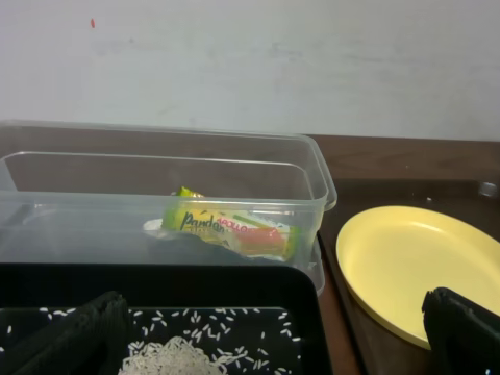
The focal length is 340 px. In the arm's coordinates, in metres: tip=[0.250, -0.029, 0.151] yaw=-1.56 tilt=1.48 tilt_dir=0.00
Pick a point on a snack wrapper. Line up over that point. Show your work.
Snack wrapper: pixel (236, 229)
Where the gripper would land: below the picture
Gap right in the picture ≈ -0.018 m
Gap up in the picture ≈ 0.144 m
Picture right, in the arm's axes = (cos(yaw), sin(yaw)) = (cos(-1.56), sin(-1.56)) = (0.011, -1.000)
Picture up, in the arm's axes = (-sin(yaw), cos(yaw)) = (1.000, 0.011)
Move = gap right × picture right + gap up × picture up = -0.018 × (0.011, -1.000) + 0.144 × (1.000, 0.011) = (0.144, 0.020) m
New position = tip + move = (0.250, -0.029) + (0.144, 0.020) = (0.394, -0.009) m
Distance to move = √(0.144² + 0.020²) = 0.145 m
Lined up before moving (within 0.02 m)? 0.145 ≥ 0.02, so no
